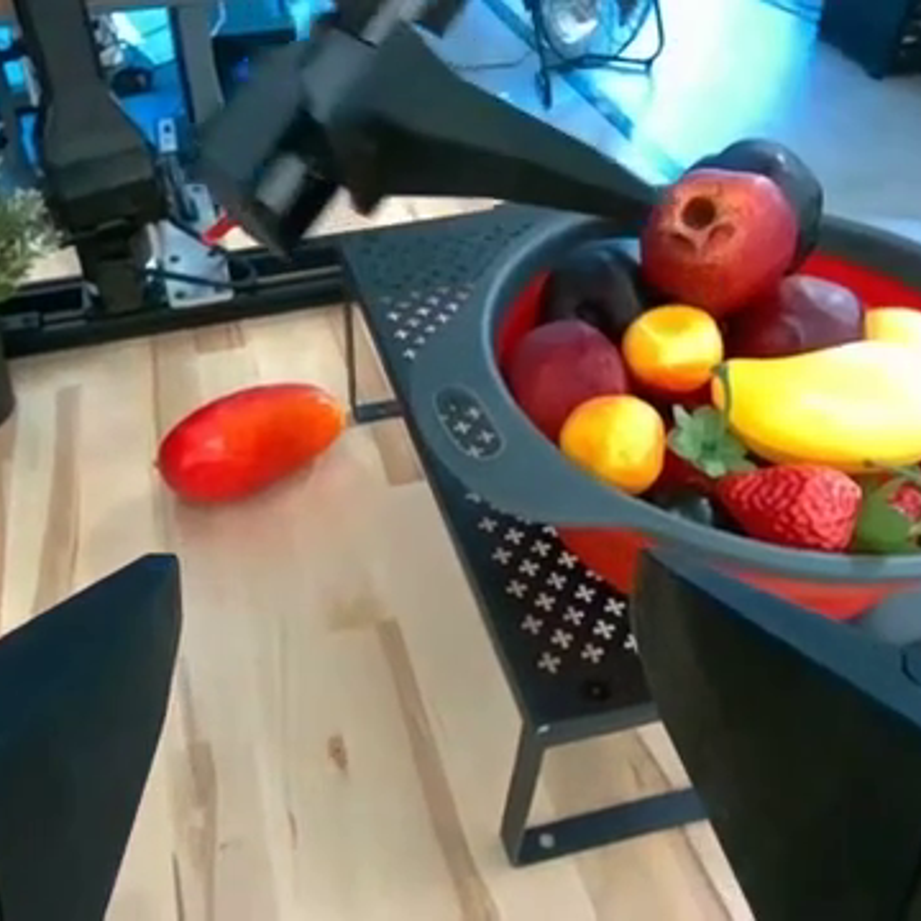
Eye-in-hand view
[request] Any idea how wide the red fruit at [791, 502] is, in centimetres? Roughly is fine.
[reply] 2 cm
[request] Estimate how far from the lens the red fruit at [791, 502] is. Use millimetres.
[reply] 224 mm
